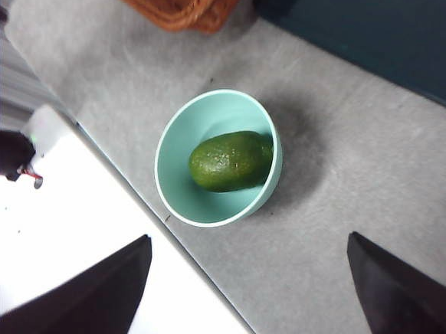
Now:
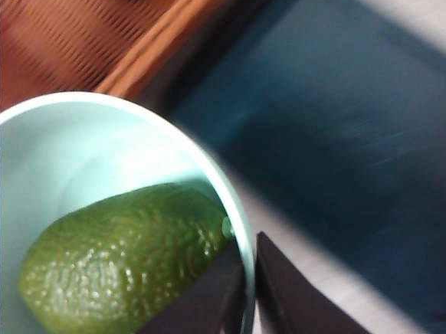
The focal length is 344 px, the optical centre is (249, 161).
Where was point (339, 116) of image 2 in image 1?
out of view
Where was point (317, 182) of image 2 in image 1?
[376, 25]
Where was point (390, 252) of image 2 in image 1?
[438, 62]
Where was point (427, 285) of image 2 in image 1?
out of view
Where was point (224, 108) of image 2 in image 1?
out of view
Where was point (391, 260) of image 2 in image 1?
[439, 68]
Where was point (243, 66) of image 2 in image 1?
out of view
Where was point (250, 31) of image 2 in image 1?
out of view
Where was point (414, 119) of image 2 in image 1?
out of view
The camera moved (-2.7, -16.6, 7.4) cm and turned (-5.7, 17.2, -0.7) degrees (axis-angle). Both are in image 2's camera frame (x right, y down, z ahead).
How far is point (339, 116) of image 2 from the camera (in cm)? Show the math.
Same point in image 1: out of view, so can't triangulate
Estimated depth ≈ 24.5 cm
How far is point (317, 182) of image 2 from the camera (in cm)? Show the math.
Same point in image 1: (376, 25)
Lens distortion: small
Corrected for the turn = (376, 25) rotated by (5.7, -17.2, 0.7) degrees = (272, -5)
Disparity in y = -5 - 182 = -187 px
Pixels from centre = -5 - 161 = -166 px
Depth = (focal length · move down - pixels from centre · move ahead) / disparity = (344 · (-16.6) - (-166) · 7.4) / (-187) = (-5710.4 - (-1228.4)) / (-187) = -4482 / (-187) = 24.0 cm
